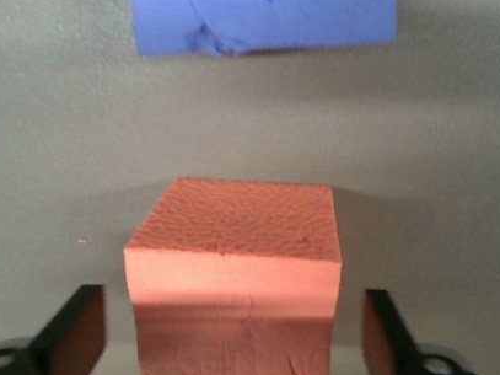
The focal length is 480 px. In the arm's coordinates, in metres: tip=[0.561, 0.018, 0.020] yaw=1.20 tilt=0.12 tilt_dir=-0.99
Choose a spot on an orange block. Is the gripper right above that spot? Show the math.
Orange block: pixel (234, 263)
Where the gripper would land: (234, 319)
Offset right in the image ≈ 0.006 m
Offset up in the image ≈ 0.035 m
Image right, in the arm's axes = (cos(yaw), sin(yaw)) = (cos(1.20), sin(1.20)) = (0.362, 0.932)
Image up, in the arm's axes = (-sin(yaw), cos(yaw)) = (-0.932, 0.362)
Move = offset right * image right + offset up * image up = 0.006 * (0.362, 0.932) + 0.035 * (-0.932, 0.362) = (-0.030, 0.018) m
Target = tip + move = (0.561, 0.018) + (-0.030, 0.018) = (0.531, 0.036) m
Length of the move = sqrt((-0.030)^2 + 0.018^2) = 0.035 m
Lined up (within 0.02 m)? 0.035 >= 0.02, so no
